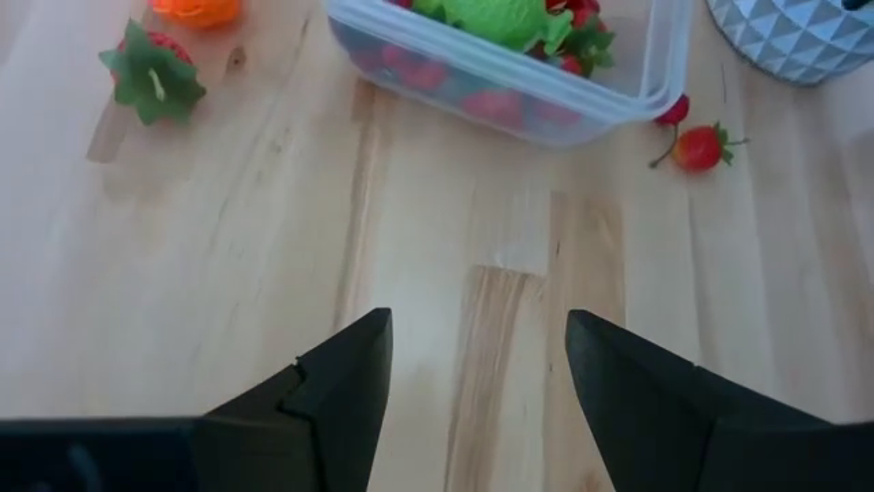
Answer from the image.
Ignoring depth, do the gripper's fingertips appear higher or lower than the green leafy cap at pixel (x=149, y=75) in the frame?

lower

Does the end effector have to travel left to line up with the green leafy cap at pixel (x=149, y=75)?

yes

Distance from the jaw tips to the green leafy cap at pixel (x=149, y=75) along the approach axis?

10.0 cm

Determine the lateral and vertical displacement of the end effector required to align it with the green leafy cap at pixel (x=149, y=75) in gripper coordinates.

left by 13.3 cm and up by 6.2 cm

